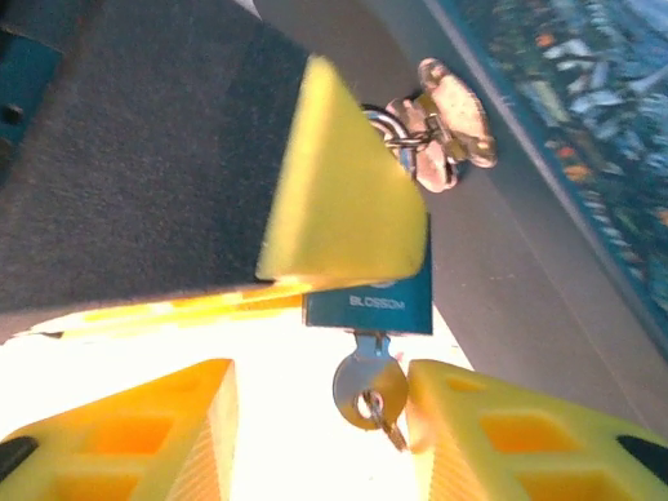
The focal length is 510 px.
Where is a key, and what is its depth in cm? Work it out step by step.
Location: (370, 388)
Edge pixels: (368, 428), (373, 333)
Span in the image = √((373 − 368)² + (428 − 333)²) = 95 px
Physical span ≈ 1.6 cm
Distance = focal length × physical span / span in the image = 510 × 1.6 / 95 = 8.6 cm
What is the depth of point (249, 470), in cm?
18.0
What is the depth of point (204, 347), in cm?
18.8
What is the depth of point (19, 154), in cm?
6.3
